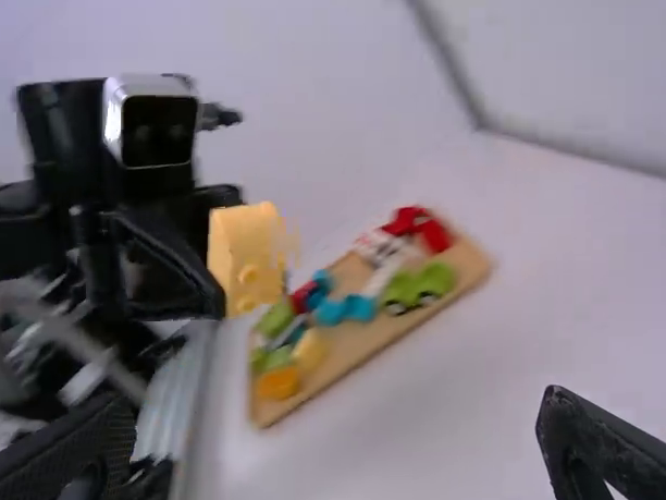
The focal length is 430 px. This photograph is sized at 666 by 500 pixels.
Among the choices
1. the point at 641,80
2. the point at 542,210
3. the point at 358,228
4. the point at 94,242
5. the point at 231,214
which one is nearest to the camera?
the point at 231,214

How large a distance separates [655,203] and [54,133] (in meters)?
0.547

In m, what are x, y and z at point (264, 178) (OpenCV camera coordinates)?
(-0.132, -0.139, 0.832)

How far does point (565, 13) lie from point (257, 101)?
49.7 centimetres

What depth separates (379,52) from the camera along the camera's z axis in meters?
0.777

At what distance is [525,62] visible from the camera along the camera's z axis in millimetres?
601

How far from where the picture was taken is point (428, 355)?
47.6cm

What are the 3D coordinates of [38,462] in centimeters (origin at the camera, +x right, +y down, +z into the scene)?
(-4.6, 3.3, 6.5)

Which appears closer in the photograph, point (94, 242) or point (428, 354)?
point (94, 242)

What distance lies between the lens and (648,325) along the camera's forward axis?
35.3 centimetres

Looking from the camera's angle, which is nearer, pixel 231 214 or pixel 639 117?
pixel 231 214

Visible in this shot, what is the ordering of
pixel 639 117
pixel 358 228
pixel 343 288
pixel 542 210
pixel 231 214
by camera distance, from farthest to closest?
pixel 358 228 → pixel 343 288 → pixel 542 210 → pixel 639 117 → pixel 231 214

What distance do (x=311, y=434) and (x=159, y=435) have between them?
28.3 centimetres

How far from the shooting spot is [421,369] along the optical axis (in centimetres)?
46.7

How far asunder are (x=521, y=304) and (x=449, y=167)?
16.39 inches

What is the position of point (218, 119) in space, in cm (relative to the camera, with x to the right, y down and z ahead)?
(-7.3, -8.3, 27.2)

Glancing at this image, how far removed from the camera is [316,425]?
1.630ft

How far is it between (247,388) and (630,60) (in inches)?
24.80

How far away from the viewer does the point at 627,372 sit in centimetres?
33.4

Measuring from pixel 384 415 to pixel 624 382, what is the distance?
221 mm

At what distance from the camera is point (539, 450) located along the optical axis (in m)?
0.328

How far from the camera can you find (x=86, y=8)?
2.241 feet

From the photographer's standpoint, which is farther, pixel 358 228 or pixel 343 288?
pixel 358 228
